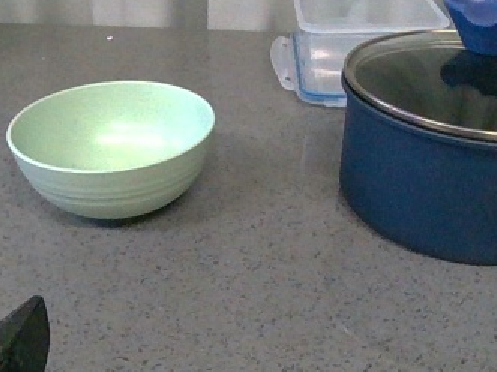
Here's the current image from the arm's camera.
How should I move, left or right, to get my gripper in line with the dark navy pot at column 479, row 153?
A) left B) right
B
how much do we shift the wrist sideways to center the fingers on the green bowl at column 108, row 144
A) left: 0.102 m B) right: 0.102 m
A
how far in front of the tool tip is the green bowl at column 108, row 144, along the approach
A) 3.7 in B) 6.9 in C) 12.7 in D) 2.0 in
C
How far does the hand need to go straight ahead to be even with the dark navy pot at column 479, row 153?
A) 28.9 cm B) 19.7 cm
B
